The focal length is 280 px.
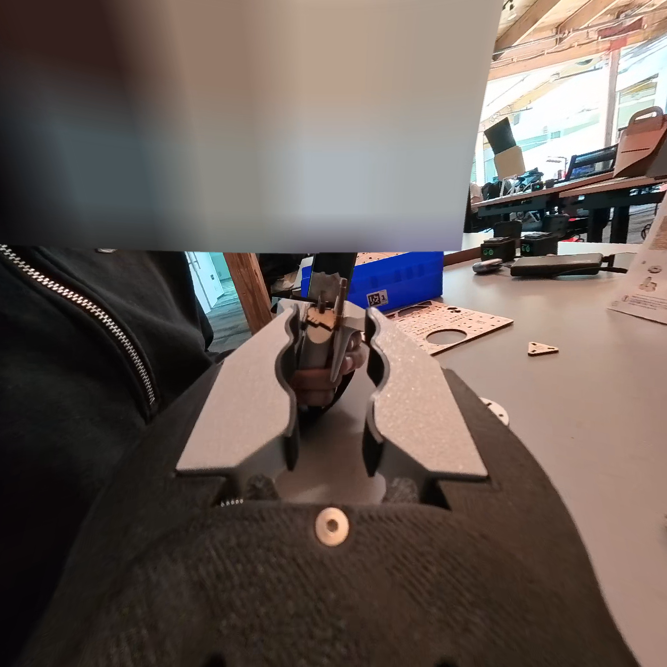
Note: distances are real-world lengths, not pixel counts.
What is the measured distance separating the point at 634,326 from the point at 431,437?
39.6 centimetres

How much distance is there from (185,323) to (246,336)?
2.93 meters

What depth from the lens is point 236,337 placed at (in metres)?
3.17

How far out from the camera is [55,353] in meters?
0.17

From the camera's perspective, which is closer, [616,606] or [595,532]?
[616,606]

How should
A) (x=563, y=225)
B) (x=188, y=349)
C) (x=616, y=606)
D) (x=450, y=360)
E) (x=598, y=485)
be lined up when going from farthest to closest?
(x=563, y=225) > (x=450, y=360) > (x=188, y=349) > (x=598, y=485) > (x=616, y=606)

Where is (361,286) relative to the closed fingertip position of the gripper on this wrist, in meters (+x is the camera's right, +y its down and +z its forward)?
(0.053, -0.076, 0.382)

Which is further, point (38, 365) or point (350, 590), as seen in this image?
point (38, 365)

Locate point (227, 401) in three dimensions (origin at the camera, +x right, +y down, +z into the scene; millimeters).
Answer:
(-30, 19, 79)

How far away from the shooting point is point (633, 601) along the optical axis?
120 millimetres

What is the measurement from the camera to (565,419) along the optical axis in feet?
0.71

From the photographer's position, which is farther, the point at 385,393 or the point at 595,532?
the point at 595,532

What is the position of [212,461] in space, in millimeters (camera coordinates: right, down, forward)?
(-28, 29, 64)

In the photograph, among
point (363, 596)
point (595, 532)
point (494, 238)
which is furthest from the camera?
point (494, 238)

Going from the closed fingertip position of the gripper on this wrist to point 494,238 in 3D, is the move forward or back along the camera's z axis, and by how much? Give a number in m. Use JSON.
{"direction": "forward", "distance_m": 0.568}

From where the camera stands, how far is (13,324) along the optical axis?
150mm

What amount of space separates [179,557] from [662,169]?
0.56m

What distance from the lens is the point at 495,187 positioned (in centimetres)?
338.8

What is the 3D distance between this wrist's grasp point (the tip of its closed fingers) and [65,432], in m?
0.16

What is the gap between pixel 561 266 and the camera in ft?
1.63

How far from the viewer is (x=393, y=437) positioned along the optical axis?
0.07 m

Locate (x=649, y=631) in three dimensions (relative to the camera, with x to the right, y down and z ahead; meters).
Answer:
(0.126, 0.119, 0.112)

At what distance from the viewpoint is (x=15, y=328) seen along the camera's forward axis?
0.15m

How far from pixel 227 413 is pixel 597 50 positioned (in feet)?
27.46

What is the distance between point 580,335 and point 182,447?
407 millimetres

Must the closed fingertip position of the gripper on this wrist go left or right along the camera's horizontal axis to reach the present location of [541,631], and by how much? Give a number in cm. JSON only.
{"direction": "right", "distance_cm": 2.9}

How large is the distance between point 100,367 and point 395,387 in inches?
8.09
